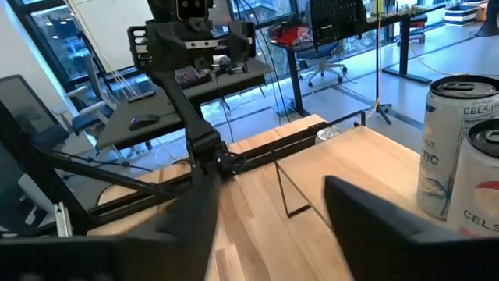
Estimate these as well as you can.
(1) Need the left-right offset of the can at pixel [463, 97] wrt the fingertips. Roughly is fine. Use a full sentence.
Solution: The off-center distance of the can at pixel [463, 97] from the gripper centerline is 7 inches to the right.
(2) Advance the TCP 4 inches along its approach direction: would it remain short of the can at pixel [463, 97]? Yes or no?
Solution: yes
